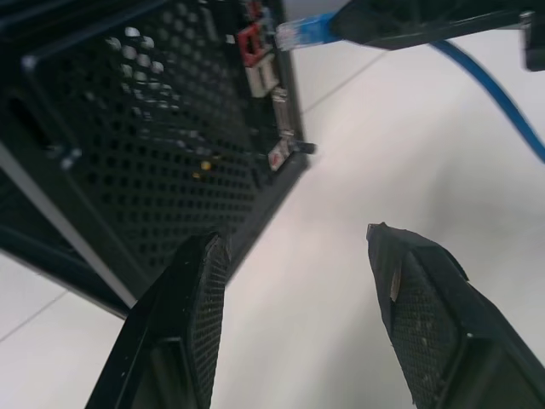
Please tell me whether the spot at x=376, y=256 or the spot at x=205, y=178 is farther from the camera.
the spot at x=205, y=178

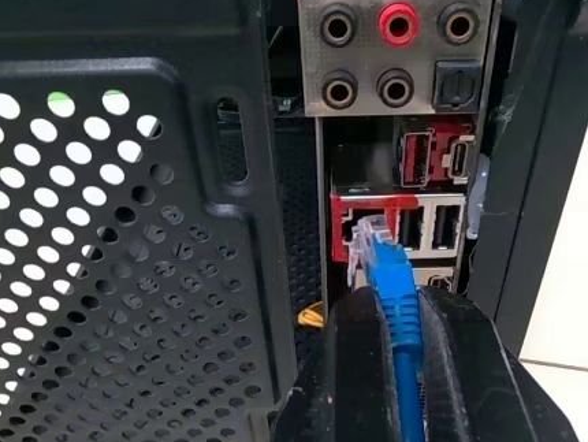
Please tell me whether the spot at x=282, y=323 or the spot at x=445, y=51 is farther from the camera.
the spot at x=282, y=323

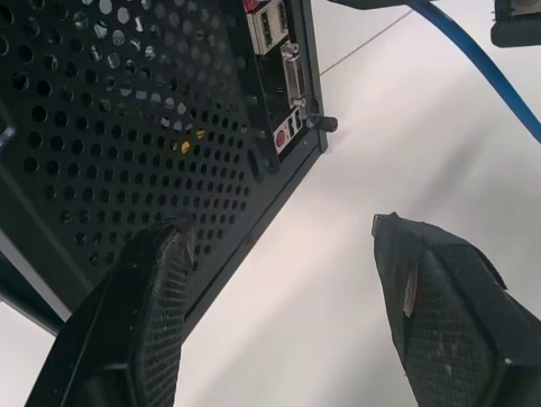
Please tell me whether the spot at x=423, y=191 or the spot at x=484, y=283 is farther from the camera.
the spot at x=423, y=191

